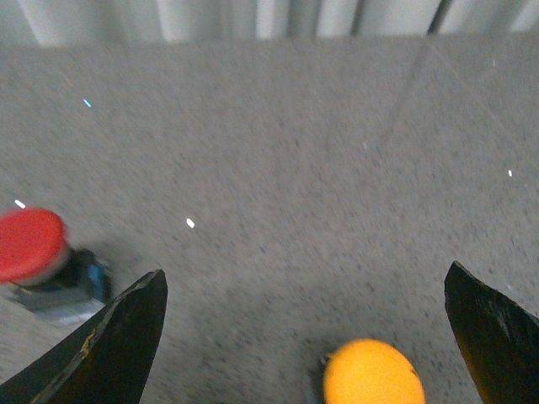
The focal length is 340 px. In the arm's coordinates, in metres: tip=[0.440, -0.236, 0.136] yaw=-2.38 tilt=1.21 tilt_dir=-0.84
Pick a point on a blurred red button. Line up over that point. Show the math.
Blurred red button: pixel (29, 245)
Where the gripper would land: (263, 371)
Error right in the image ≈ -0.110 m
Error up in the image ≈ 0.031 m
Image right, in the arm's axes = (cos(yaw), sin(yaw)) = (cos(-2.38), sin(-2.38)) = (-0.724, -0.690)
Image up, in the arm's axes = (-sin(yaw), cos(yaw)) = (0.690, -0.724)
Move = error right · image right + error up · image up = -0.110 · (-0.724, -0.690) + 0.031 · (0.690, -0.724) = (0.101, 0.053) m
Goal = tip + move = (0.440, -0.236) + (0.101, 0.053) = (0.541, -0.183) m
Length of the move = √(0.101² + 0.053²) = 0.114 m
Lined up to begin with (within 0.02 m)? 0.114 ≥ 0.02, so no
